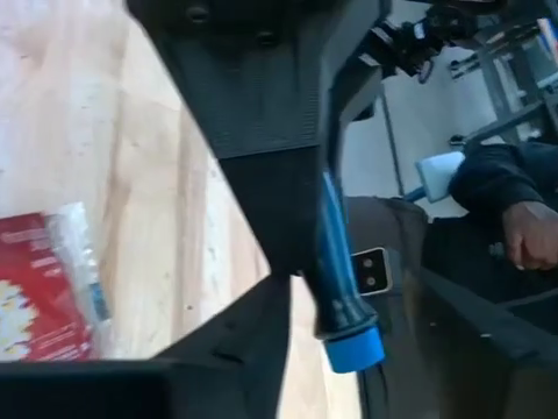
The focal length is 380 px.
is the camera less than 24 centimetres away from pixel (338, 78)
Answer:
yes
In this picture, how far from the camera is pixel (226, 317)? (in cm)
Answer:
roughly 7.5 centimetres
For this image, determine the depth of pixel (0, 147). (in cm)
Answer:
roughly 22.1 centimetres
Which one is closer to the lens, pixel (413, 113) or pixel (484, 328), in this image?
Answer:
pixel (484, 328)
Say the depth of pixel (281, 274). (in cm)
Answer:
roughly 9.9 centimetres
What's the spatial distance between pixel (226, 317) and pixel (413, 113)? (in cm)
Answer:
roughly 302.0 centimetres
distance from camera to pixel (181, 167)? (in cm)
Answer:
roughly 29.5 centimetres
